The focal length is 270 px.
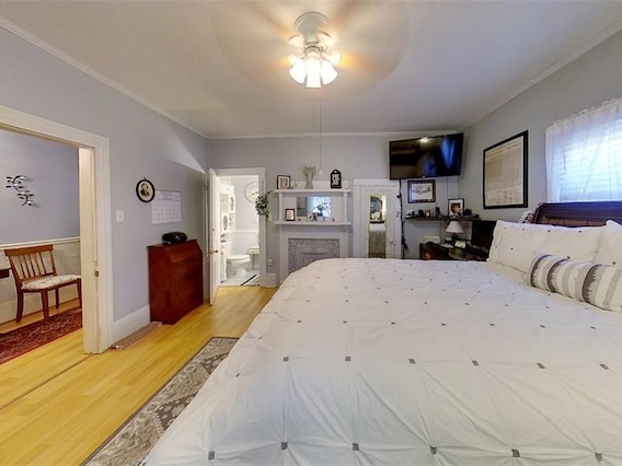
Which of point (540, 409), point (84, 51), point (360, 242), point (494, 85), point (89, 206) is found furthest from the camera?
point (360, 242)

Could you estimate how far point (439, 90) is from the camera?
2948 mm

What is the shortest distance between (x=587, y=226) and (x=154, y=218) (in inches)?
161

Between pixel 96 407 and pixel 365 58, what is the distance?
10.8 feet

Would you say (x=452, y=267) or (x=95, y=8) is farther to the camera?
(x=452, y=267)

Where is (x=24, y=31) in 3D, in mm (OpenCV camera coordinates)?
(-2010, -1416, 1783)

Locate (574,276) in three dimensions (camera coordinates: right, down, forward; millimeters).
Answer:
(1458, 240, 1593)

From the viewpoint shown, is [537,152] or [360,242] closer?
[537,152]

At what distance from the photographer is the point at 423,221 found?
4.56 meters

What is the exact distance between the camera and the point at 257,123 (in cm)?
388

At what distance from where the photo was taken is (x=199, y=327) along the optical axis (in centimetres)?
307

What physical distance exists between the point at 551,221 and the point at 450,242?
1751 mm

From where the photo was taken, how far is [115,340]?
2.63 metres

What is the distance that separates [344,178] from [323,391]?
4006mm

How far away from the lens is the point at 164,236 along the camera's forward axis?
336 cm

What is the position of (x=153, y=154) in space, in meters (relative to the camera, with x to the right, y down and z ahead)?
(-1.93, -0.96, 3.20)

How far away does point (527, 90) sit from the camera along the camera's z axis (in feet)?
9.48

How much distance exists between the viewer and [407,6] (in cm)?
170

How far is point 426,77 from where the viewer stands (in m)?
2.64

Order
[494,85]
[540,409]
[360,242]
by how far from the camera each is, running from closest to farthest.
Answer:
1. [540,409]
2. [494,85]
3. [360,242]

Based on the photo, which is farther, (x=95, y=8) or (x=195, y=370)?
(x=195, y=370)

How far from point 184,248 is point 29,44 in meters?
2.31

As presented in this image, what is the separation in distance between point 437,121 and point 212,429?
438cm
